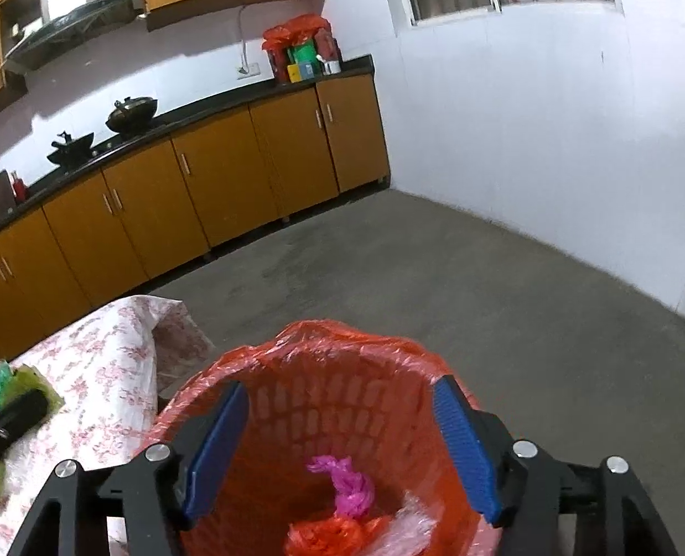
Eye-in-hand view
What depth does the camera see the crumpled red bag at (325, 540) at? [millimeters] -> 277 millimeters
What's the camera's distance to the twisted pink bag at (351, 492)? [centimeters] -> 33.4 centimeters
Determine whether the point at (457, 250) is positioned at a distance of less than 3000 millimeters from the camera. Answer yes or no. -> yes
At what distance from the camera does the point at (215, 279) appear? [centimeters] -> 158.4 centimeters
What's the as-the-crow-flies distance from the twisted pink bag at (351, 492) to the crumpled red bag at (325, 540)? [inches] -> 2.7 inches
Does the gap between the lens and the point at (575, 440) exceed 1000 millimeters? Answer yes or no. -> no
